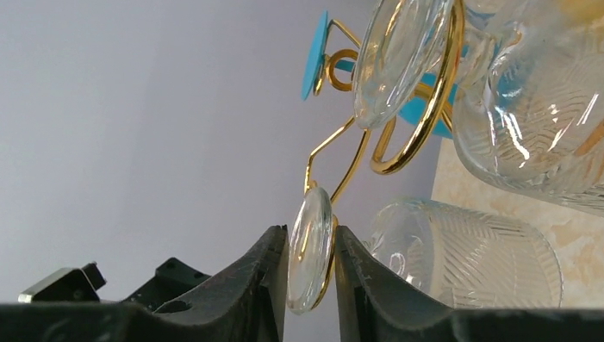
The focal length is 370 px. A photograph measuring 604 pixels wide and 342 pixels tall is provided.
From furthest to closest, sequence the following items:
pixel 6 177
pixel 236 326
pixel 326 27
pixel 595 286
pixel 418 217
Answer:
pixel 6 177, pixel 595 286, pixel 326 27, pixel 418 217, pixel 236 326

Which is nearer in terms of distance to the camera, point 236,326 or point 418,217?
point 236,326

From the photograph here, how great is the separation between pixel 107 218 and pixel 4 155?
201 millimetres

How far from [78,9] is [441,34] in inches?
31.52

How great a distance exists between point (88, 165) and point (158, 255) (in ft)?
0.679

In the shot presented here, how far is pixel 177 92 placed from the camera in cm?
72.4

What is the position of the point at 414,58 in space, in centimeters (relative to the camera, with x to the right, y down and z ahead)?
(2.7, -2.7, 8.9)

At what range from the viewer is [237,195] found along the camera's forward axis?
0.738 meters

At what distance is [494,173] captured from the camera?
11.2 centimetres

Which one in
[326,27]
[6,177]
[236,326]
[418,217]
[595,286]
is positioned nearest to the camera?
[236,326]

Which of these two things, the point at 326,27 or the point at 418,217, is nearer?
the point at 418,217

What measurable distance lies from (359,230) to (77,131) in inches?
22.48

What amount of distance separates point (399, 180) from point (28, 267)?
2.373 feet

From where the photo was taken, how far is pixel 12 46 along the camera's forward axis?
68.1 cm

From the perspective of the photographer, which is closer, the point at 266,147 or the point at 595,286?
the point at 595,286

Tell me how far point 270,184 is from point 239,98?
7.09 inches

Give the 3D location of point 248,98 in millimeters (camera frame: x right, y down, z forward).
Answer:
(-105, -143, 746)

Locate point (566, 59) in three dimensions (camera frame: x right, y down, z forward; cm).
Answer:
(6.8, -2.9, 9.2)

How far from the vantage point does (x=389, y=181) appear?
790mm

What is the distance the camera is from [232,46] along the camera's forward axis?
744 millimetres

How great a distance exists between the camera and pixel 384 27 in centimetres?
11.2

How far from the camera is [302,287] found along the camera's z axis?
0.530ft

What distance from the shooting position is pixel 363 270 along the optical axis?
9.5 centimetres
